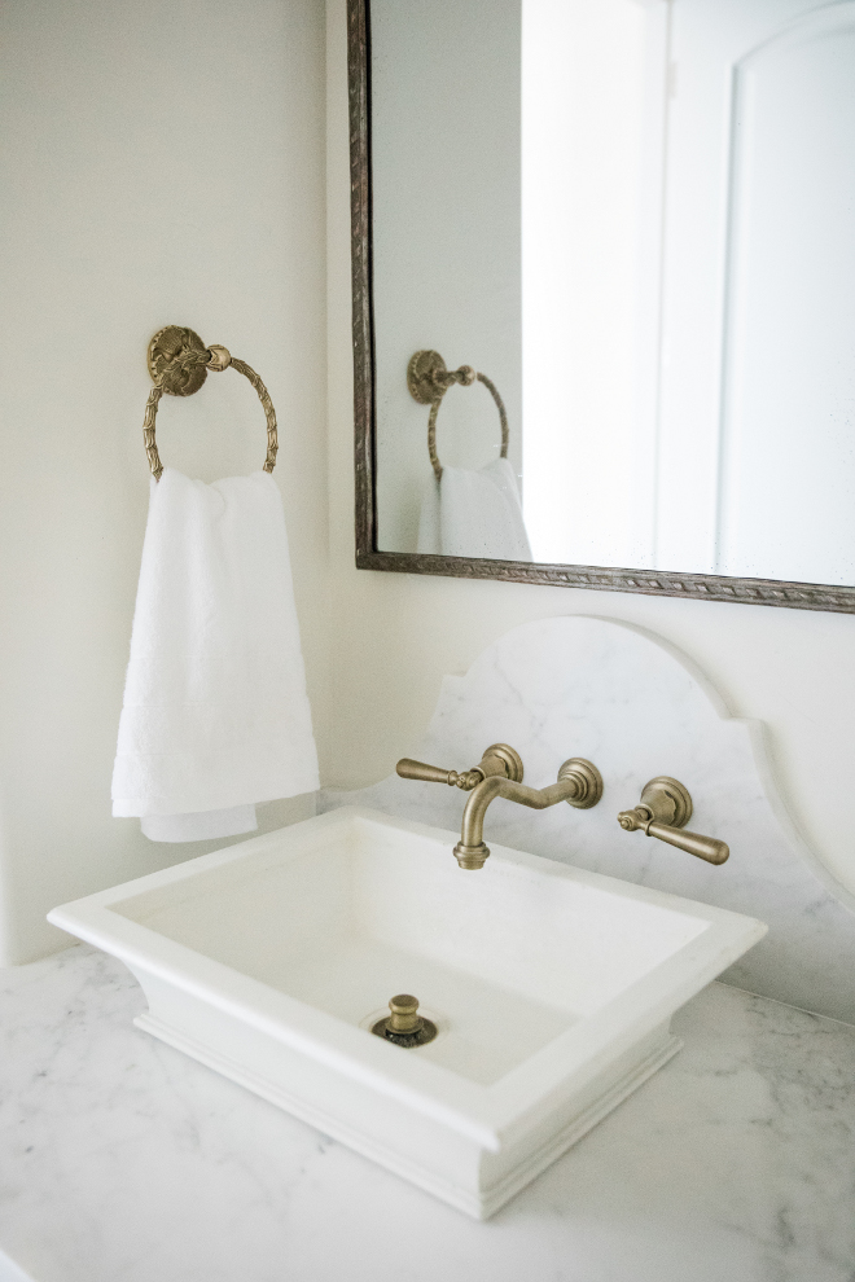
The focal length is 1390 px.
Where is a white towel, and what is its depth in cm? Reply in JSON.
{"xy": [214, 664], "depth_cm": 135.4}
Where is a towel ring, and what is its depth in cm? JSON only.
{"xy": [187, 378], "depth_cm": 139.1}
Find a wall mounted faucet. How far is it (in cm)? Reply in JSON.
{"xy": [504, 785], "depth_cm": 126.4}
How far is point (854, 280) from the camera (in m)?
1.165
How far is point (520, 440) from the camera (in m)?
1.388
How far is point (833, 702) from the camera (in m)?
1.231
